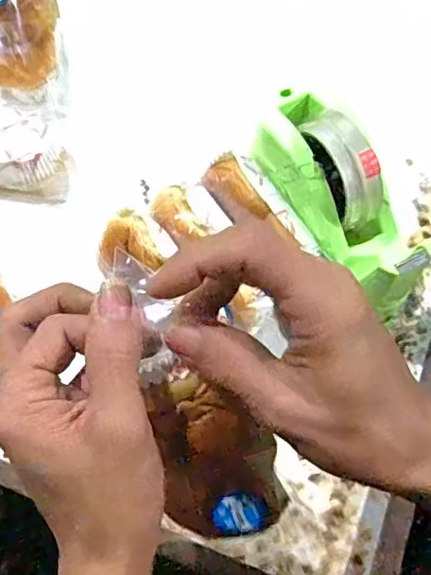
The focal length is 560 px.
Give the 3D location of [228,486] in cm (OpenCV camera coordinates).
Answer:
(0.6, 10.0, 27.9)

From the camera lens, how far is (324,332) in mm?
209

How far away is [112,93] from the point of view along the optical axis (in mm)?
564

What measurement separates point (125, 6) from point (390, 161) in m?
0.32

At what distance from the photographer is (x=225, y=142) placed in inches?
21.46

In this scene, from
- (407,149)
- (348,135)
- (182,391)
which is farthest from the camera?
(407,149)

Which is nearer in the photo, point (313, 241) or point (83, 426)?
point (83, 426)

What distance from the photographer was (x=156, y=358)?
0.25 meters

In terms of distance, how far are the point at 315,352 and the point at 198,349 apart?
0.05m

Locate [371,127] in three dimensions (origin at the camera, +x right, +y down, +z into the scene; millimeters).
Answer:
(155, -160, 586)

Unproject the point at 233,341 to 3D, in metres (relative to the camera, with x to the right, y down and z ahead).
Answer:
(0.007, 0.022, 0.225)

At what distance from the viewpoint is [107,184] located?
528 millimetres

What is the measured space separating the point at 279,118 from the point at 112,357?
30.1cm

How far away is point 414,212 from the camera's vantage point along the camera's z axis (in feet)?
1.81

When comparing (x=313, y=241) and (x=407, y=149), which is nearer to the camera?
(x=313, y=241)

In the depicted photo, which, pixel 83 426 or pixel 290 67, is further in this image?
pixel 290 67

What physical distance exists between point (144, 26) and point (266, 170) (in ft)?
0.83

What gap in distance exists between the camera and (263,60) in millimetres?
610

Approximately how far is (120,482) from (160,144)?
15.48 inches

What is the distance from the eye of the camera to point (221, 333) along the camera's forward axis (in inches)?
8.88

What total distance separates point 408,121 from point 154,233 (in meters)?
0.31

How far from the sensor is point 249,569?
0.43m

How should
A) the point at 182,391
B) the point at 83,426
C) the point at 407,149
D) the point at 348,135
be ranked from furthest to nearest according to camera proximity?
the point at 407,149
the point at 348,135
the point at 182,391
the point at 83,426
